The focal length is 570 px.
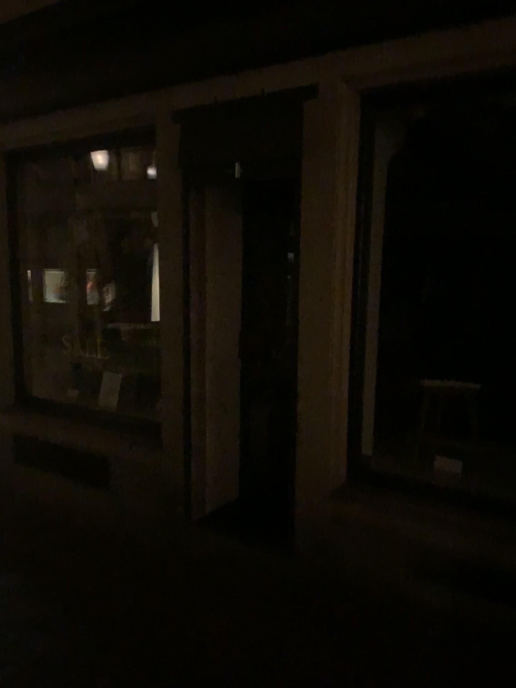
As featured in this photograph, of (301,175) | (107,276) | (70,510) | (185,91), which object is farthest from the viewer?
(107,276)

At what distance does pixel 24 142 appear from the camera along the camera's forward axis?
4145mm

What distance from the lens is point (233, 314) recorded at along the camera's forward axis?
3.83 meters

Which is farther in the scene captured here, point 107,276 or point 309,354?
point 107,276

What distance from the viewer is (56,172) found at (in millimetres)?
4418

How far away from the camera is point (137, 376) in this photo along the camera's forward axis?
462cm

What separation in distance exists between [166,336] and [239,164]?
1086 mm

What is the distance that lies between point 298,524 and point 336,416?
2.12 ft

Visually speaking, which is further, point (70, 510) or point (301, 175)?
point (70, 510)

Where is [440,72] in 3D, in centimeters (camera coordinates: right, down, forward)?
(80, -115, 250)

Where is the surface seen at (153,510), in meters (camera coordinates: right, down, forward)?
(-0.68, 1.15, 3.78)

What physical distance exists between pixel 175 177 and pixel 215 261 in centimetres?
61

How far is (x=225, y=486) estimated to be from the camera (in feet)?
13.1

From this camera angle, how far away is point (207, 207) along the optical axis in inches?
142

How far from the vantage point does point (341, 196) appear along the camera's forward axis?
2.84m

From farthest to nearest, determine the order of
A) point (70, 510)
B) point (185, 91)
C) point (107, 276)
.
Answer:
1. point (107, 276)
2. point (70, 510)
3. point (185, 91)

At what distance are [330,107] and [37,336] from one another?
10.4ft

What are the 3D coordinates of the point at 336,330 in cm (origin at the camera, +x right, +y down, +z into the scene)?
(41, -3, 293)

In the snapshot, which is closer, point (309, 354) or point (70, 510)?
point (309, 354)

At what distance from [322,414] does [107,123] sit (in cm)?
226

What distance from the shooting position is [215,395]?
3.80 metres

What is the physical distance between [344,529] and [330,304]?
1.17m

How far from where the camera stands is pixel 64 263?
4.64 metres
